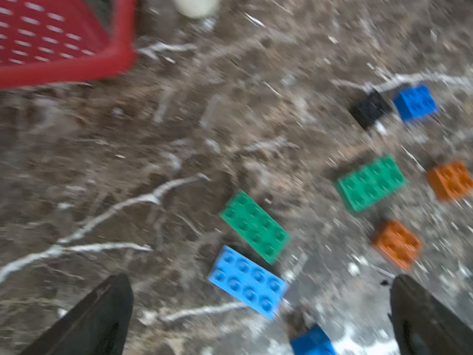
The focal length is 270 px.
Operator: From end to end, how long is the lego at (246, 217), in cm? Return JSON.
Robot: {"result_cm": 6.5}
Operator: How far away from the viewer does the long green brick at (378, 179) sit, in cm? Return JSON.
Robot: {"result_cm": 27.4}
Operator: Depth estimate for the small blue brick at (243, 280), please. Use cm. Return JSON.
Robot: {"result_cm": 24.1}
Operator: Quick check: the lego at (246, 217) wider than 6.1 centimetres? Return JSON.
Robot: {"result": false}
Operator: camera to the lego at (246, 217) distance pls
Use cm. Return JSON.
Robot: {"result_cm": 25.7}
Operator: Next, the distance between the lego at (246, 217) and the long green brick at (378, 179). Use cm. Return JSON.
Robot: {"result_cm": 14.0}
